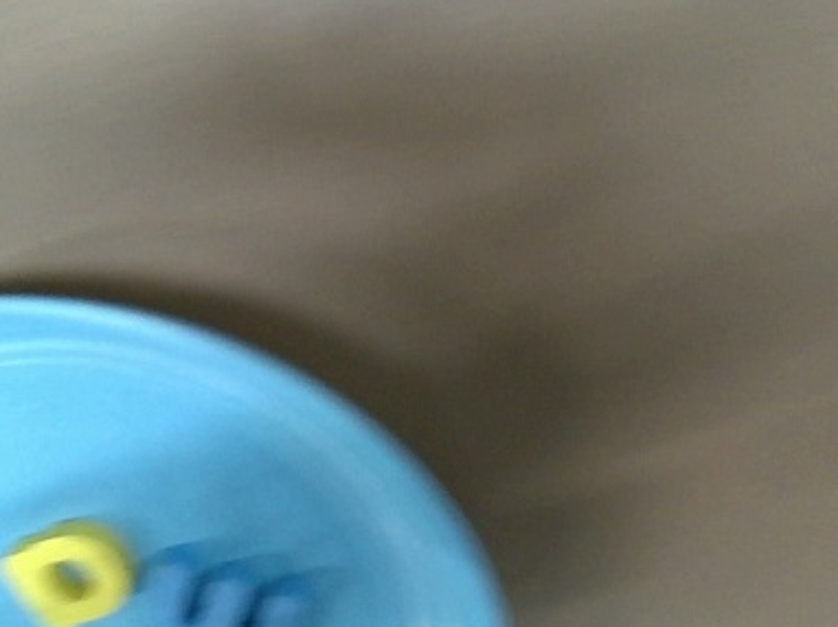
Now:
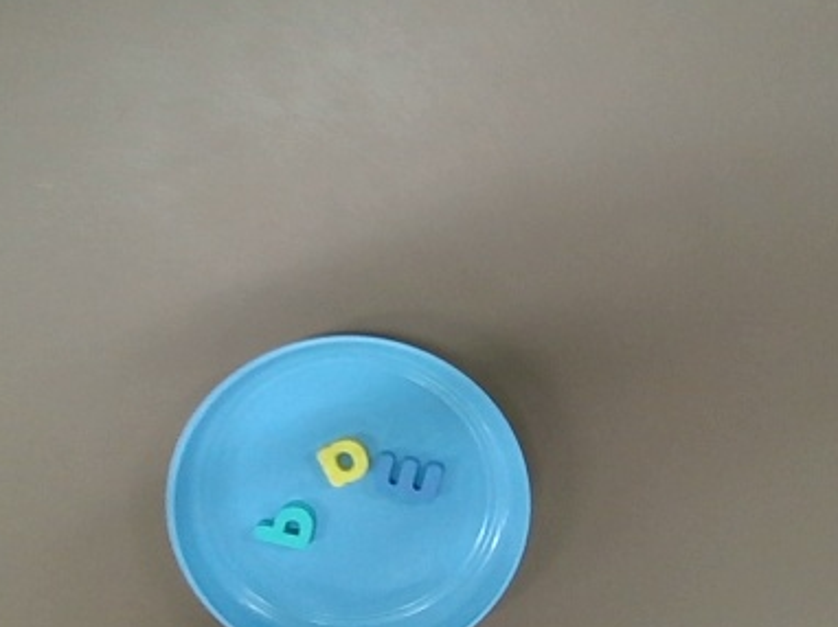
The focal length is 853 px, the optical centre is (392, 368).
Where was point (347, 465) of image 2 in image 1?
[80, 588]
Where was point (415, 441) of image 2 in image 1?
[244, 532]
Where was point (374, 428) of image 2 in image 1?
[140, 503]
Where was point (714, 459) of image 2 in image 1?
out of view
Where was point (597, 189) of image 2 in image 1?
out of view
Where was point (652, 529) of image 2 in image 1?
out of view
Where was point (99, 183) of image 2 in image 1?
out of view
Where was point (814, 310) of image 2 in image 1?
out of view
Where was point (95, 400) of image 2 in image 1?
out of view
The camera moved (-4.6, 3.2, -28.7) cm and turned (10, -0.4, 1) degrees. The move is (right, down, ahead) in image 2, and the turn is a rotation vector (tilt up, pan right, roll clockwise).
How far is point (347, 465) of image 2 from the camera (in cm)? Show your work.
Match in image 1: (80, 588)
Lens distortion: small
With the camera's turn undone = (80, 588) rotated by (-10, 0.4, -1) degrees = (72, 761)
Shift in y = 761 - 465 = 296 px
Pixels from centre = 761 - 368 = 393 px
Depth = (focal length * move down - pixels from centre * move ahead) / shift = (853 * 3.2 - 393 * (-28.7)) / 296 = (2729.6 - (-11279.1)) / 296 = 14008.7 / 296 = 47.3 cm
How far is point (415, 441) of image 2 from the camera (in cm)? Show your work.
Match in image 1: (244, 532)
Lens distortion: small
With the camera's turn undone = (244, 532) rotated by (-10, 0.4, -1) degrees = (247, 696)
Shift in y = 696 - 441 = 255 px
Pixels from centre = 696 - 368 = 328 px
Depth = (focal length * move down - pixels from centre * move ahead) / shift = (853 * 3.2 - 328 * (-28.7)) / 255 = (2729.6 - (-9413.6)) / 255 = 12143.2 / 255 = 47.6 cm
